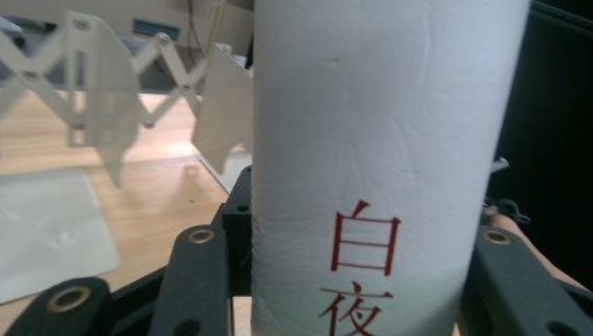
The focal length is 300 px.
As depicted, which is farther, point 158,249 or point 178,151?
point 178,151

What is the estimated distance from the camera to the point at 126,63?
244 mm

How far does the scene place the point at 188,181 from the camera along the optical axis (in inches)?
14.71

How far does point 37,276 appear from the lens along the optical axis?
0.23m

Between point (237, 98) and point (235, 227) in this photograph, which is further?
point (237, 98)

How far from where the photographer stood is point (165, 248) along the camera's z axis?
0.948ft

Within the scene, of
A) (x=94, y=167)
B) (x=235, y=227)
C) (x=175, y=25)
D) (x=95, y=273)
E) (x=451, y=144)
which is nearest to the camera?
(x=451, y=144)

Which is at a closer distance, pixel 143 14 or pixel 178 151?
pixel 178 151

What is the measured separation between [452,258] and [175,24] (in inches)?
67.28

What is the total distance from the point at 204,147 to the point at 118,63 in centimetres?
14.9

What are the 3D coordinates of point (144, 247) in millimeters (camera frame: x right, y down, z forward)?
(-141, 73, 281)

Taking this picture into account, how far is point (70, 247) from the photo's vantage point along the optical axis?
0.828 ft

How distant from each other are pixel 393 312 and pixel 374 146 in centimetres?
3.6

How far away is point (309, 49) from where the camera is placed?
49 mm

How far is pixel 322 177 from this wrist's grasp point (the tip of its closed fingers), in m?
0.06

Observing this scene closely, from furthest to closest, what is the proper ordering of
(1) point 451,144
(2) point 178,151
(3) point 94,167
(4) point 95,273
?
(2) point 178,151
(3) point 94,167
(4) point 95,273
(1) point 451,144

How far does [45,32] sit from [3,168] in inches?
71.68

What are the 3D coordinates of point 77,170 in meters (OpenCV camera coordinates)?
(-0.232, 0.002, 0.319)

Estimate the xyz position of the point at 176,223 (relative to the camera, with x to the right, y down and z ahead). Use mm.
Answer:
(-126, 58, 318)

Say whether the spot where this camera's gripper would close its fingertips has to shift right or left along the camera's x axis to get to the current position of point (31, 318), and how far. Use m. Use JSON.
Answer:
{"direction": "left", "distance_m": 0.056}

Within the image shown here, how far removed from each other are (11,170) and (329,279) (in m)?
0.36

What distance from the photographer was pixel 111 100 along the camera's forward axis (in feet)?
0.86

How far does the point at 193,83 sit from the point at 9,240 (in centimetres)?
22.3

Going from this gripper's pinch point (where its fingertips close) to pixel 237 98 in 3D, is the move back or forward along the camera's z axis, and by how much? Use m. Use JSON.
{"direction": "forward", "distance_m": 0.220}

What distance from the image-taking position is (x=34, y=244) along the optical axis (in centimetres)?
24.3

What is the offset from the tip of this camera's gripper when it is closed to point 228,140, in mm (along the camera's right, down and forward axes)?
(-88, -39, 239)

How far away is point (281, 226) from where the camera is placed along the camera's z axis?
6.0 cm
